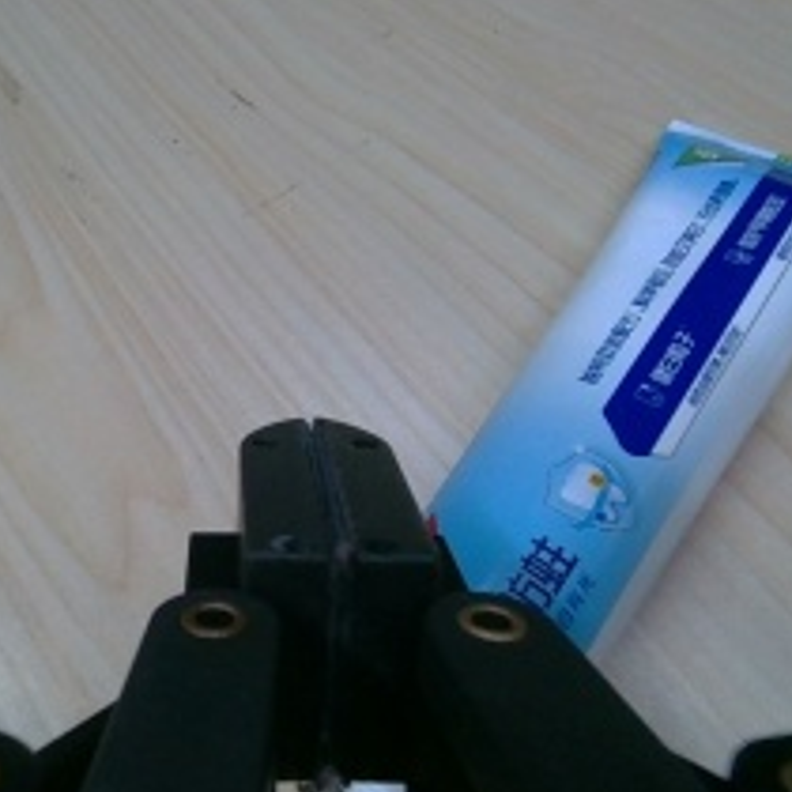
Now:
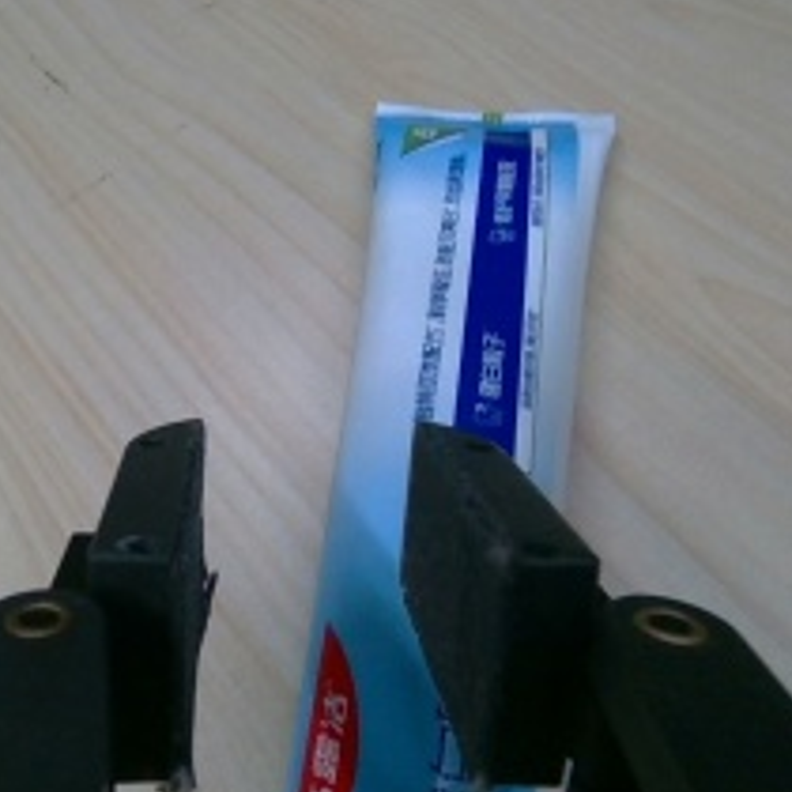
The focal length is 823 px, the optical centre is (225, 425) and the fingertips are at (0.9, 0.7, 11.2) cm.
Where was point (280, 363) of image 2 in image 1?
[471, 360]
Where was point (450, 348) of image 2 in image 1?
[640, 333]
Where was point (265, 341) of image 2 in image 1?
[453, 339]
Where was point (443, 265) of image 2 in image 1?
[667, 266]
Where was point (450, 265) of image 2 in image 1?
[674, 268]
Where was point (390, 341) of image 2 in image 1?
[584, 316]
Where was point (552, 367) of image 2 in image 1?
[742, 378]
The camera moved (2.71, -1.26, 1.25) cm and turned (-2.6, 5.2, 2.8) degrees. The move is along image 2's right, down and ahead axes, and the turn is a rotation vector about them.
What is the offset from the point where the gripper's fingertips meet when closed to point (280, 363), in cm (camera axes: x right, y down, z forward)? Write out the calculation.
Match in image 1: (471, 360)
Lens distortion: small
Corrected for the turn = (471, 360) rotated by (2.6, -5.2, -2.8) degrees = (388, 314)
Shift in x = 388 − 280 = 108 px
Pixels from centre = 388 − 225 = 163 px
Depth = (focal length × move right − pixels from centre × move ahead) ÷ shift = (823 × 2.71 − 163 × 1.25) ÷ 108 = (2230.33 − 203.75) ÷ 108 = 2026.58 ÷ 108 = 18.8 cm
Right of the camera = (x − centre x) × depth ÷ focal length = (280 − 225) × 18.8 ÷ 823 = 1.3 cm
Down from the camera = (y − centre y) × depth ÷ focal length = (363 − 425) × 18.8 ÷ 823 = -1.4 cm
From the fingertips = (right, down, depth) − fingertips = (1.3, -1.4, 18.8) − (0.9, 0.7, 11.2) = (0.4, -2.1, 7.6) cm
Would the fingertips close on that exact spot? no
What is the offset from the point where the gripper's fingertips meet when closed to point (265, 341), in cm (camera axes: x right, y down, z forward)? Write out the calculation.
Match in image 1: (453, 339)
Lens distortion: small
Corrected for the turn = (453, 339) rotated by (2.6, -5.2, -2.8) degrees = (370, 294)
Shift in x = 370 − 265 = 105 px
Pixels from centre = 370 − 225 = 145 px
Depth = (focal length × move right − pixels from centre × move ahead) ÷ shift = (823 × 2.71 − 145 × 1.25) ÷ 105 = (2230.33 − 181.25) ÷ 105 = 2049.08 ÷ 105 = 19.5 cm
Right of the camera = (x − centre x) × depth ÷ focal length = (265 − 225) × 19.5 ÷ 823 = 0.9 cm
Down from the camera = (y − centre y) × depth ÷ focal length = (341 − 425) × 19.5 ÷ 823 = -2.0 cm
From the fingertips = (right, down, depth) − fingertips = (0.9, -2.0, 19.5) − (0.9, 0.7, 11.2) = (0.0, -2.7, 8.3) cm
Would the fingertips close on that exact spot? no
